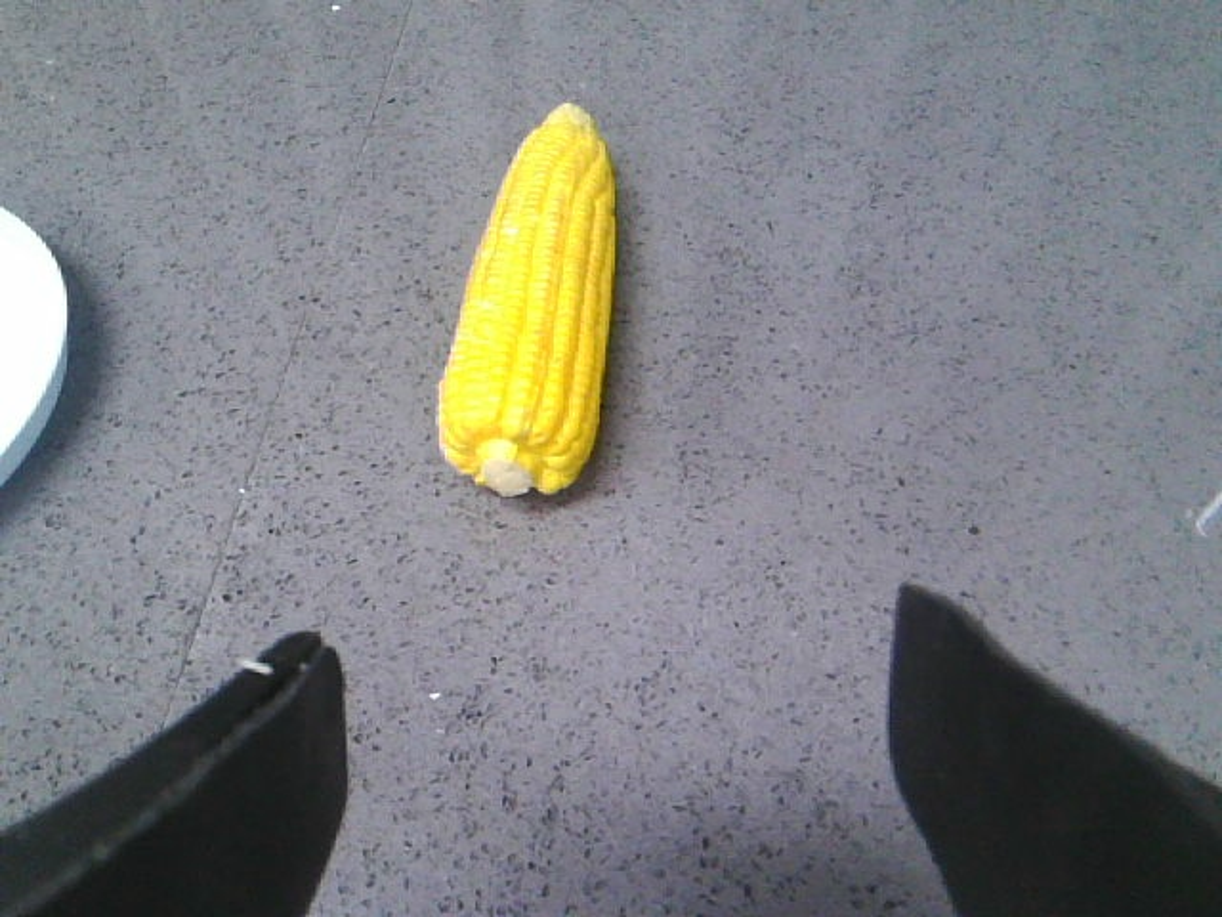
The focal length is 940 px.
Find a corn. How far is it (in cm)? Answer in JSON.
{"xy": [520, 392], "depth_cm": 27.9}
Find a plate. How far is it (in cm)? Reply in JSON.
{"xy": [31, 281], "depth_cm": 33.7}
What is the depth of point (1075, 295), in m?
0.369
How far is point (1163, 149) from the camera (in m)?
0.425
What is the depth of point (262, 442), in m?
0.317
